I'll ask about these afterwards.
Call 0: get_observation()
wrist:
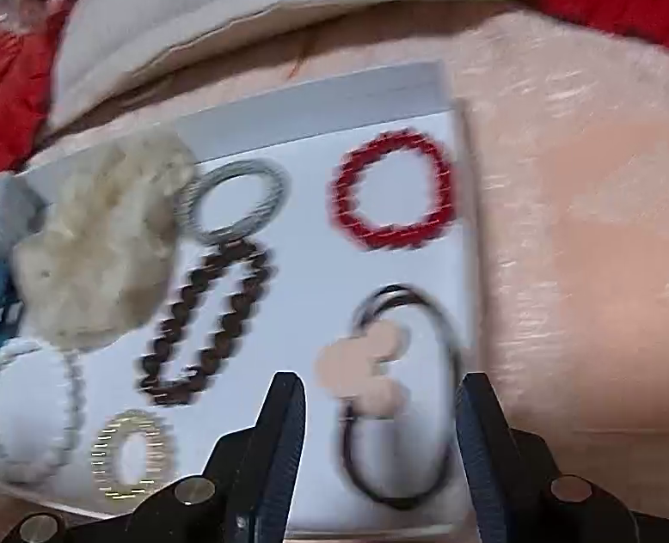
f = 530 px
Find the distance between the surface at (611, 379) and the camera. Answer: 6.1 in
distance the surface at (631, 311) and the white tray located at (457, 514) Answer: 3.6 in
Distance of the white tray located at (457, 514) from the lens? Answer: 6.0 in
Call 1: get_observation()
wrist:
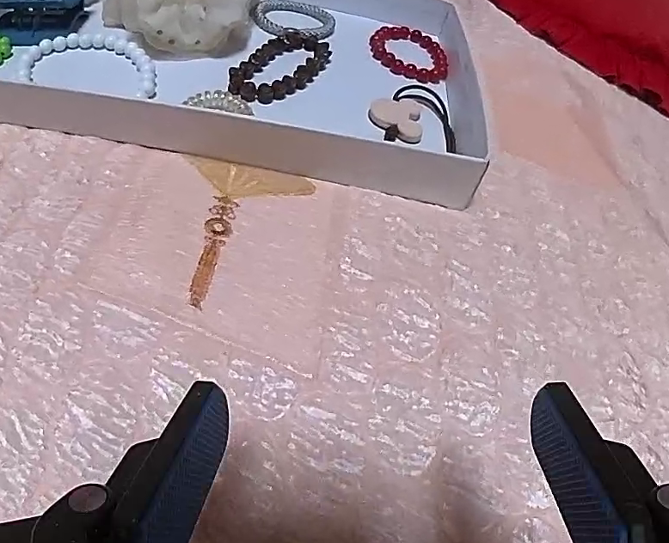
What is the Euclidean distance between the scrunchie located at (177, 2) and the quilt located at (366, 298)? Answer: 8.6 in
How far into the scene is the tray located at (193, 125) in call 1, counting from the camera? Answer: 9.4 in
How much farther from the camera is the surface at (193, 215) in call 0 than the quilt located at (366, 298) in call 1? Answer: 2.1 in
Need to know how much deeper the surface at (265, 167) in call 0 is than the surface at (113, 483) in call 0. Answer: 3.0 in
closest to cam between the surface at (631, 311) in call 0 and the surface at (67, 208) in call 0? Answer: the surface at (631, 311) in call 0
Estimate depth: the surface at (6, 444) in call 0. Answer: 9.2 in
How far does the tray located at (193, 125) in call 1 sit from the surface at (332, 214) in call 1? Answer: 3.1 in
